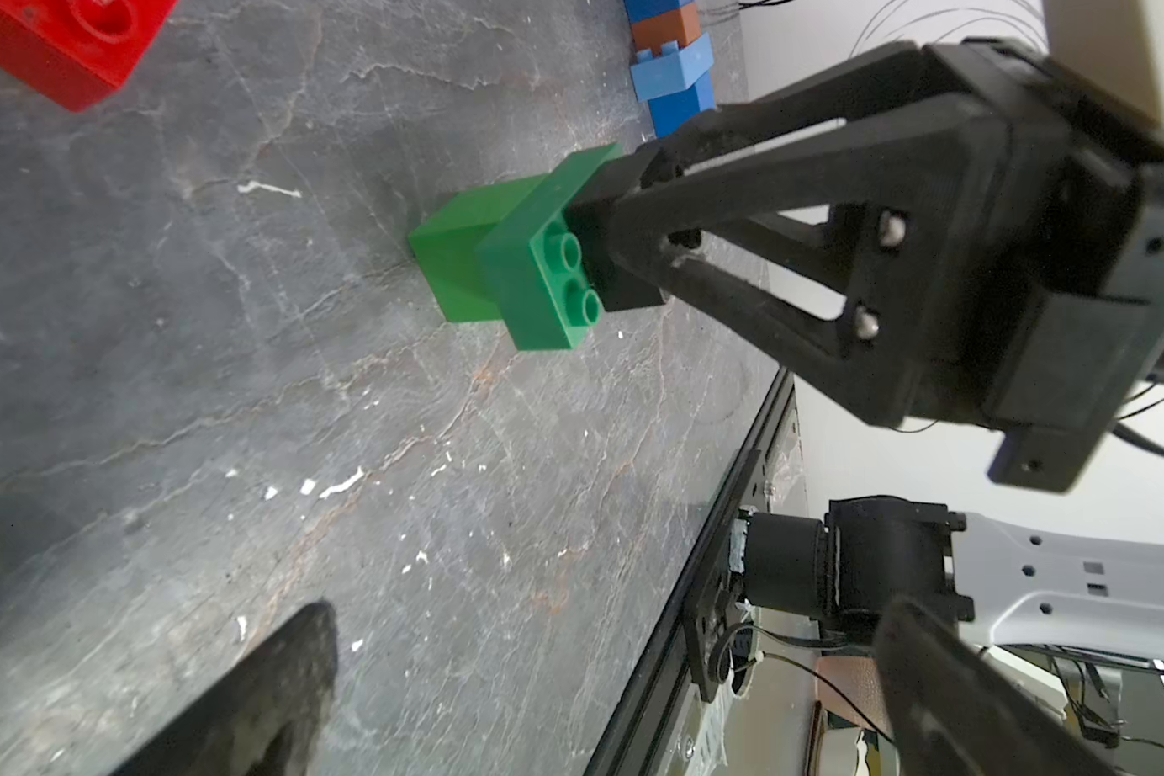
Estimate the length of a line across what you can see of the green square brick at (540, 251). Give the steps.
Real span ≈ 4.8 cm
Edges: (530, 350), (549, 174)
Span in pixels = √((549 − 530)² + (350 − 174)²) = 177 px
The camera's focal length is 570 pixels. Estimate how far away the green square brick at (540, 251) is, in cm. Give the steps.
Distance = focal length × real span / span in pixels = 570 × 4.8 / 177 = 15.5 cm
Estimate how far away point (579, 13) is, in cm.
28.1
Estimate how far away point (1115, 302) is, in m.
0.092
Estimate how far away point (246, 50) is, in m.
0.136
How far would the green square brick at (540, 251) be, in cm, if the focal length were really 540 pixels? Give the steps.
Distance = focal length × real span / span in pixels = 540 × 4.8 / 177 = 14.6 cm
